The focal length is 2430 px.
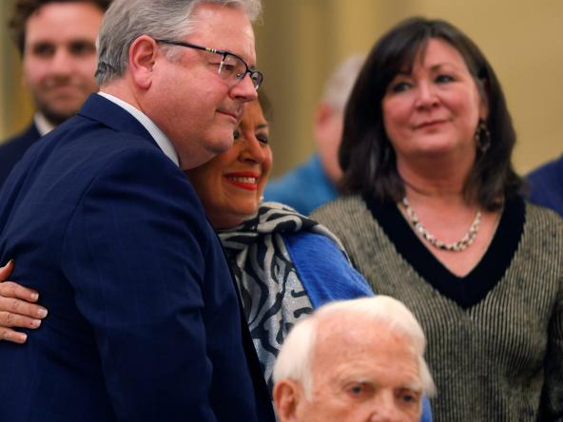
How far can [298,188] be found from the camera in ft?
33.0

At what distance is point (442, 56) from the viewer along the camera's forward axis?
673cm

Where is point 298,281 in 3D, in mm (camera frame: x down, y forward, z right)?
(159, 5463, 37)

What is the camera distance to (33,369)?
4.79 m

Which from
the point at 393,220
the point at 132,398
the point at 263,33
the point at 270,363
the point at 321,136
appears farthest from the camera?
the point at 263,33

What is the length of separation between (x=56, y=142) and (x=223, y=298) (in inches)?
21.1

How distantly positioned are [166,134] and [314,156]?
555 cm

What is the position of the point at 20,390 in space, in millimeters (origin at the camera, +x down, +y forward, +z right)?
(353, 4790, -514)

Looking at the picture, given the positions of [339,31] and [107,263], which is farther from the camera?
[339,31]

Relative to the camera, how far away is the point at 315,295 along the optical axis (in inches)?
213

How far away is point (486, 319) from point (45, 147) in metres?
1.53

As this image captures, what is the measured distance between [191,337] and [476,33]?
31.9 ft

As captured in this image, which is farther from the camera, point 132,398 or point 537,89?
point 537,89

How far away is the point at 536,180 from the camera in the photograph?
751cm

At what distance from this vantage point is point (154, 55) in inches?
200

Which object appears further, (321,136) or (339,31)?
(339,31)

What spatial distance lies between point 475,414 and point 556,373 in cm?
37

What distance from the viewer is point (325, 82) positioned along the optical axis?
13731 millimetres

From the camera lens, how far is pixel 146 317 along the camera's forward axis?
455cm

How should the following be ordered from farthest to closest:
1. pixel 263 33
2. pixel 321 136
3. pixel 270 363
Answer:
pixel 263 33
pixel 321 136
pixel 270 363

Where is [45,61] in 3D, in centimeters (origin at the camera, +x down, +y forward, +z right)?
(-53, 861, -84)

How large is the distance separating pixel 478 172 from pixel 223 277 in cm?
205

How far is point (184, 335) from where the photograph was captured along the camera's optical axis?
456cm
